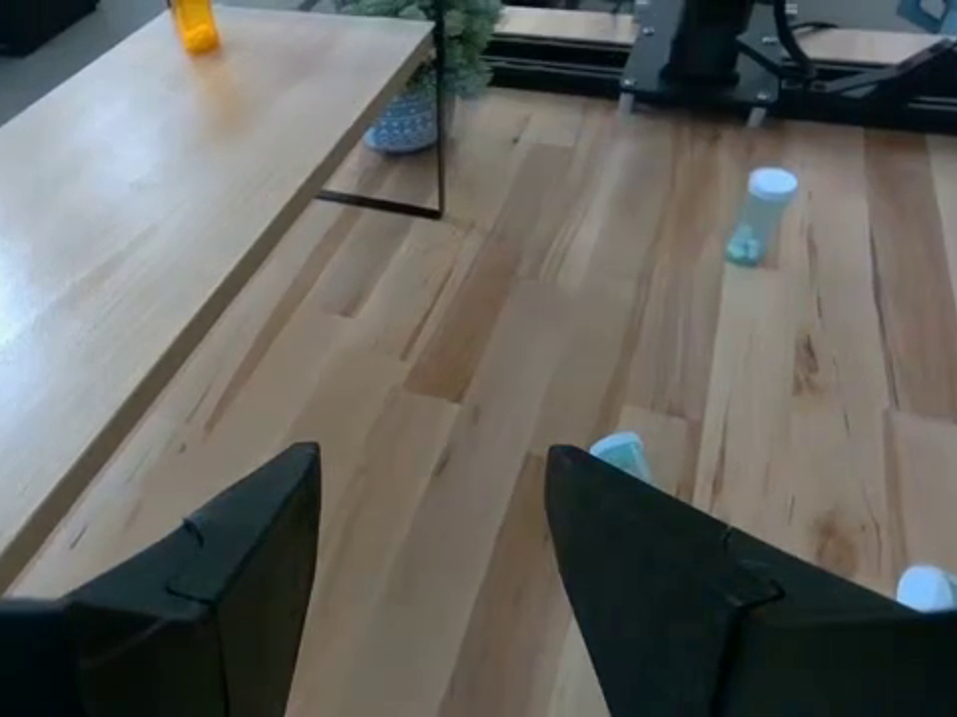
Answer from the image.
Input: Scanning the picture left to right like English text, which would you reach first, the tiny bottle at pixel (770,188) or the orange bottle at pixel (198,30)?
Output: The orange bottle
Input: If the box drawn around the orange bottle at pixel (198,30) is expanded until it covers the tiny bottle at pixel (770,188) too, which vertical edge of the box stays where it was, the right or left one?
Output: Left
